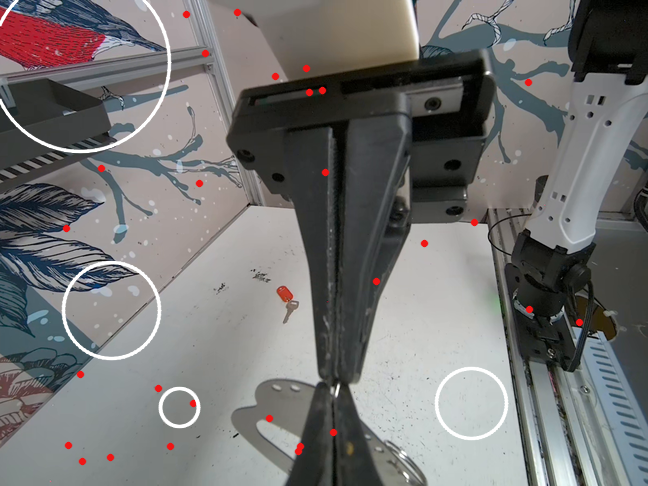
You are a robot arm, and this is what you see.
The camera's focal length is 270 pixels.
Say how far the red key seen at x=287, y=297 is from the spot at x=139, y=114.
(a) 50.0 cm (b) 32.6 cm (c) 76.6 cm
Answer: a
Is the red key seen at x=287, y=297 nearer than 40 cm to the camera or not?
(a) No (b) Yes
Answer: a
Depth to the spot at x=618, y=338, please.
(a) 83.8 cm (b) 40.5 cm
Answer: b
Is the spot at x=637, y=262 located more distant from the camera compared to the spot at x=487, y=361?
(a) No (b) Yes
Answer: b
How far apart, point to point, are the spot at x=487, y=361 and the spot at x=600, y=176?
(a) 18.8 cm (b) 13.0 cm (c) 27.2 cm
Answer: c
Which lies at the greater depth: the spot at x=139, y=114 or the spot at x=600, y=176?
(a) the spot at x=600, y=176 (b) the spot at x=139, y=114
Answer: b
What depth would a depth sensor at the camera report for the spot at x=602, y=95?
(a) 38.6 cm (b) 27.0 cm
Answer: b
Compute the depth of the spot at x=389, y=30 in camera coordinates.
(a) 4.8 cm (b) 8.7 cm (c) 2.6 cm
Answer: b
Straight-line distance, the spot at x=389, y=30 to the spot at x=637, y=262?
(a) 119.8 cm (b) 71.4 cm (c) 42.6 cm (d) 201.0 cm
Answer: b
